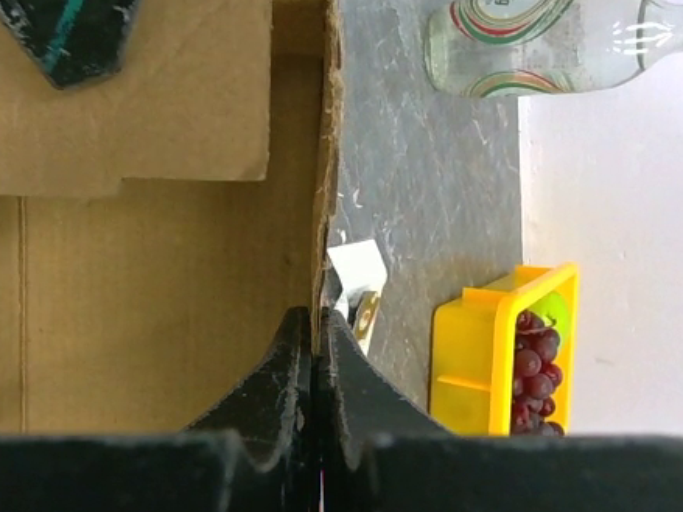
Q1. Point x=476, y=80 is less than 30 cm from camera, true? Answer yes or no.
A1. no

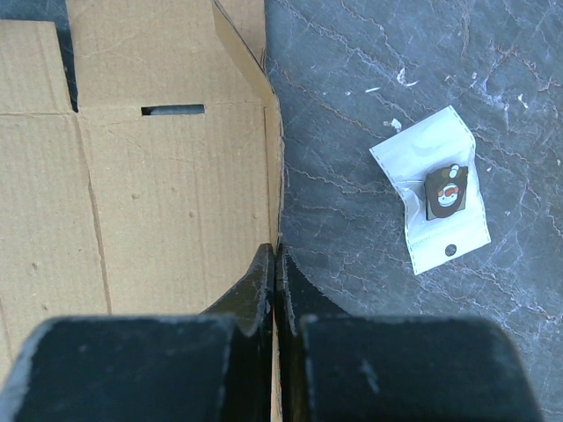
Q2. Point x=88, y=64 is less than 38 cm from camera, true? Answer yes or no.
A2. yes

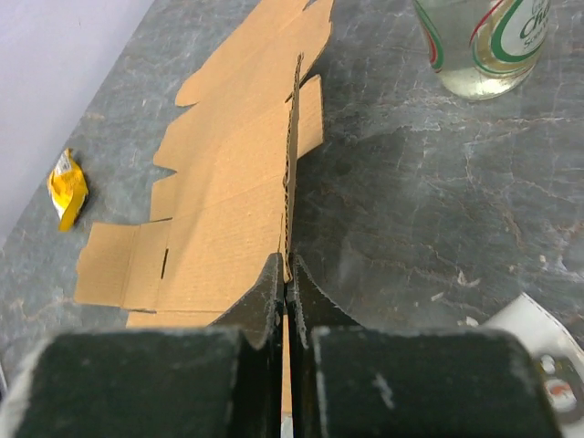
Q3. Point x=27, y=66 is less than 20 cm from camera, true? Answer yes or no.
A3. no

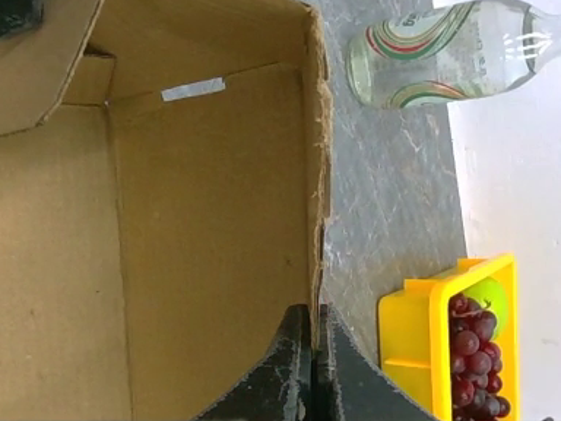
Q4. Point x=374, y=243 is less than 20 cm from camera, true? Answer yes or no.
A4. no

